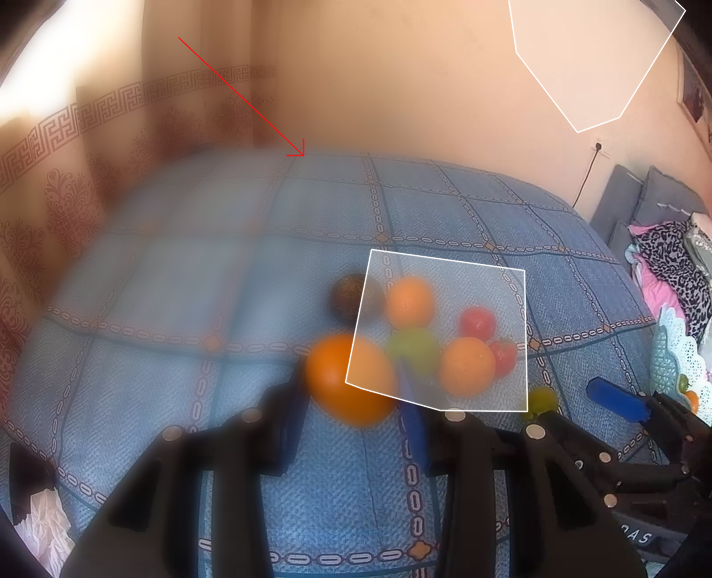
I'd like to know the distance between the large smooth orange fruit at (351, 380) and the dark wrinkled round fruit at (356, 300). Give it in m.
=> about 0.090 m
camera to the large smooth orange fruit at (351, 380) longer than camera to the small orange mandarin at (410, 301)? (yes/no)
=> no
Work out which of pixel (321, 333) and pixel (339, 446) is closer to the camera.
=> pixel (339, 446)
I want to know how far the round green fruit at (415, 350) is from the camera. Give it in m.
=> about 0.154 m
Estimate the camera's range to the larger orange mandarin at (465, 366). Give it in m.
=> about 0.150 m
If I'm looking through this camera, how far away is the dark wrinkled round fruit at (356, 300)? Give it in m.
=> about 0.185 m
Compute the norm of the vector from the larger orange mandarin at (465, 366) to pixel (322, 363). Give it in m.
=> about 0.094 m
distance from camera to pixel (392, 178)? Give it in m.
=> about 0.380 m
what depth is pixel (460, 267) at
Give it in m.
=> about 0.254 m
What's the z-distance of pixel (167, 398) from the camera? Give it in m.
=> about 0.135 m
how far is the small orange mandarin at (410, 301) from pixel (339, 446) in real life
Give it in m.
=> about 0.101 m
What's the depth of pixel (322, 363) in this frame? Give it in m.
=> about 0.102 m
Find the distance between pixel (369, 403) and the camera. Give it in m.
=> about 0.101 m
